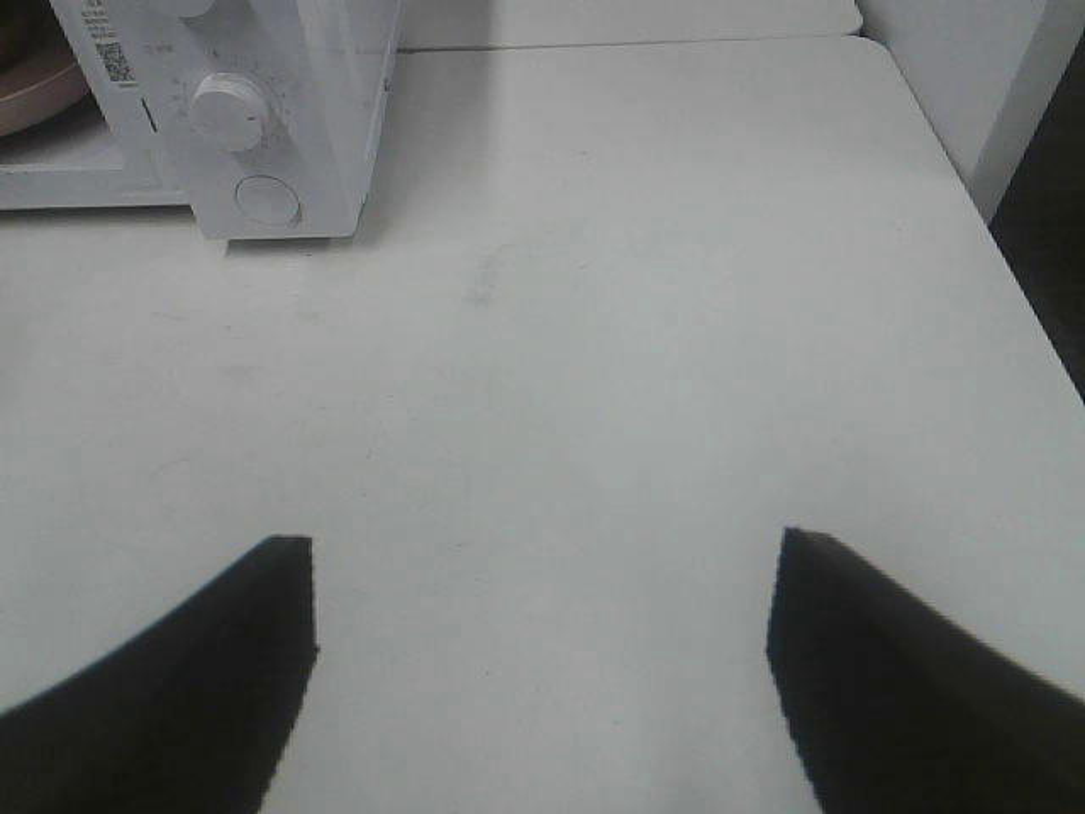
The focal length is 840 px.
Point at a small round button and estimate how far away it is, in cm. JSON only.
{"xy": [265, 199], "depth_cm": 49.3}
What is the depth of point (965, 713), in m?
0.07
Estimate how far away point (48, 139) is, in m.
0.55
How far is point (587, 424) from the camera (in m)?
0.44
